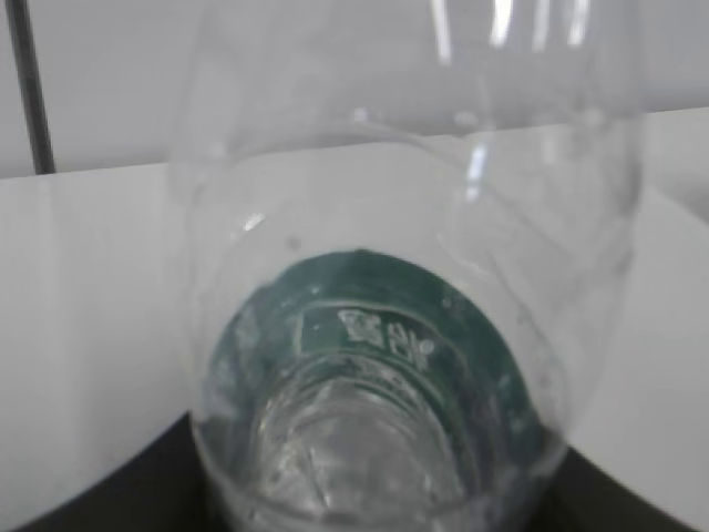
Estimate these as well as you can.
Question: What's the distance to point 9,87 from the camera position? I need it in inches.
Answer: Around 9.1 in.

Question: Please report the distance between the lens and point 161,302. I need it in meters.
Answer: Around 0.200 m.

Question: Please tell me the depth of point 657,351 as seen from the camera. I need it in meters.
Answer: Around 0.223 m.

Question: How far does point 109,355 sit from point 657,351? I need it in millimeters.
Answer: Around 207 mm.

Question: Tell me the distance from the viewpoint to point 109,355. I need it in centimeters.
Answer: Around 17.5 cm.

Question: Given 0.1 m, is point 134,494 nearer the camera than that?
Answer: Yes.

